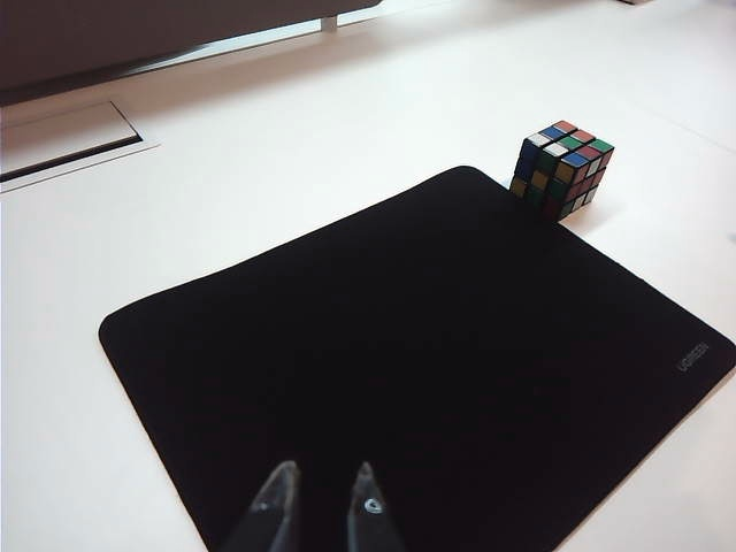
* **the surface at (x=574, y=129) camera depth:** 47.9 centimetres.
* **measured distance the surface at (x=389, y=177) to the surface at (x=574, y=129):** 17.5 centimetres.
* **sensor-to-surface at (x=176, y=46) distance:** 62.5 centimetres.
* **the surface at (x=505, y=424) depth estimate:** 32.8 centimetres.
* **far object the surface at (x=270, y=299) vs the surface at (x=182, y=221):** The surface at (x=182, y=221).
